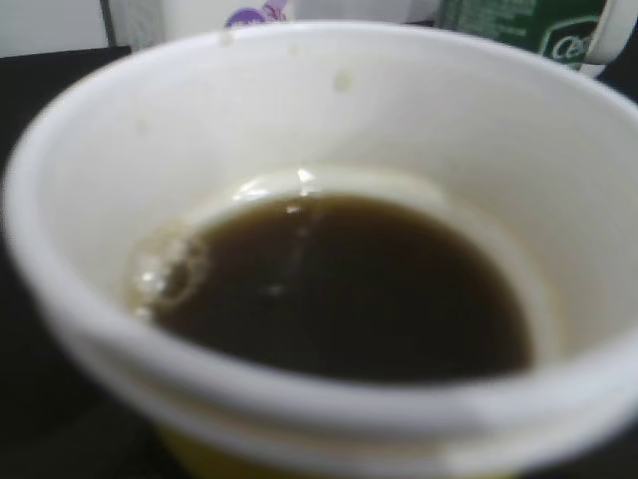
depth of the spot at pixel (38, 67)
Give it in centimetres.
~25.3 cm
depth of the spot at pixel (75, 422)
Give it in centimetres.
~11.3 cm
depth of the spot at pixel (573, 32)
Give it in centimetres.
~16.6 cm
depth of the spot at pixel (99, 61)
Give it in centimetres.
~26.3 cm
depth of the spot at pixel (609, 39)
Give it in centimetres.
~25.4 cm
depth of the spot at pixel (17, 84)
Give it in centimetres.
~23.8 cm
